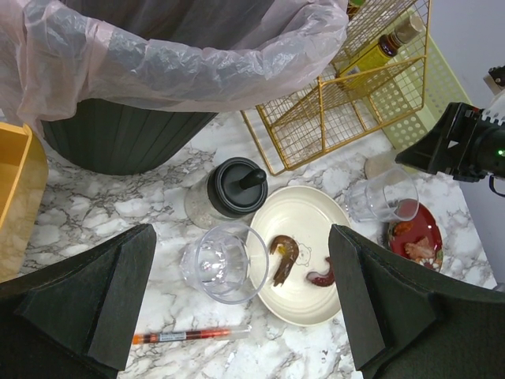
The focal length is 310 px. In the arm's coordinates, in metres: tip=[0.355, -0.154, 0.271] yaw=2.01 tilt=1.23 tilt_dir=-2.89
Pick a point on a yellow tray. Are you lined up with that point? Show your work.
Yellow tray: at (24, 163)
Spot straight below the gripper: (147, 267)
Error right in the picture ≈ -0.106 m
Error up in the picture ≈ 0.045 m
Picture right, in the arm's axes = (cos(yaw), sin(yaw)) = (cos(2.01), sin(2.01)) = (-0.425, 0.905)
Picture up, in the arm's axes = (-sin(yaw), cos(yaw)) = (-0.905, -0.425)
Move = error right × picture right + error up × picture up = -0.106 × (-0.425, 0.905) + 0.045 × (-0.905, -0.425) = (0.004, -0.115) m
Target = tip + move = (0.355, -0.154) + (0.004, -0.115) = (0.359, -0.269) m
Length of the move = √(0.004² + (-0.115)²) = 0.115 m
Lined up (within 0.02 m)? 0.115 ≥ 0.02, so no
